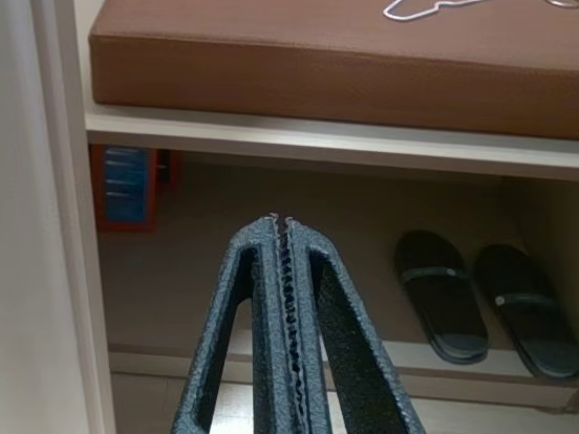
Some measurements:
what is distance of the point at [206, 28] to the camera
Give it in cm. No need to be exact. 77 centimeters
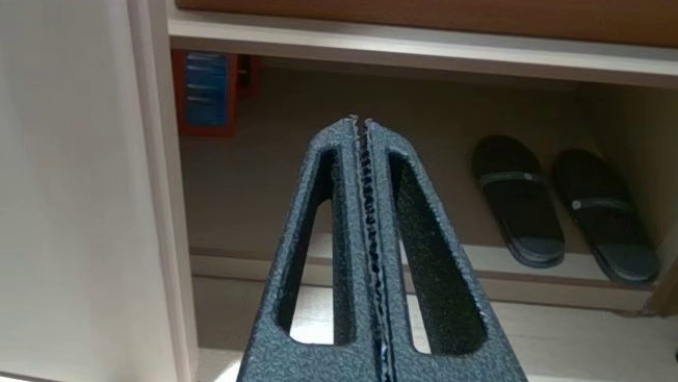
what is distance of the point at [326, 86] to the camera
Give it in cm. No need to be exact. 131 centimeters
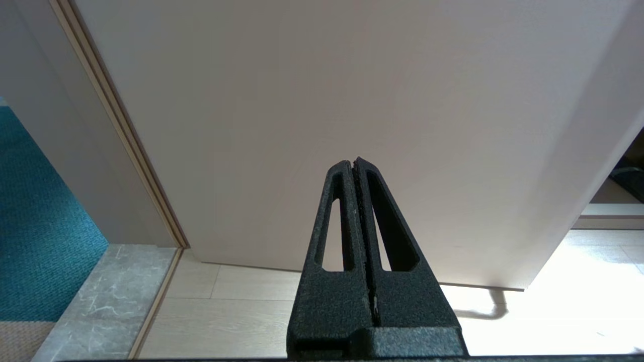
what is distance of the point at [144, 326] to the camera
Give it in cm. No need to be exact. 82 centimeters
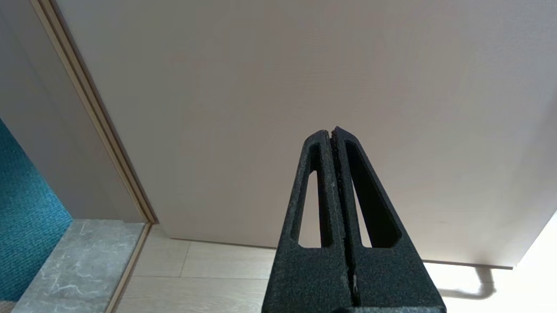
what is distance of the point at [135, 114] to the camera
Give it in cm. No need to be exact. 72 centimeters
